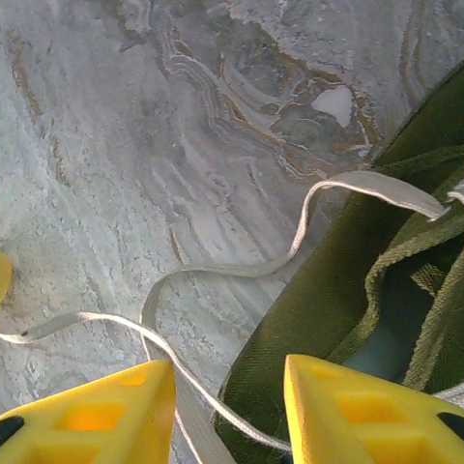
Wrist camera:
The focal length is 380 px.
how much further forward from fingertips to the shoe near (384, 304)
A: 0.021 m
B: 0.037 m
B
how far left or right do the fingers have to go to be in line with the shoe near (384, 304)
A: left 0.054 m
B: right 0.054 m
B
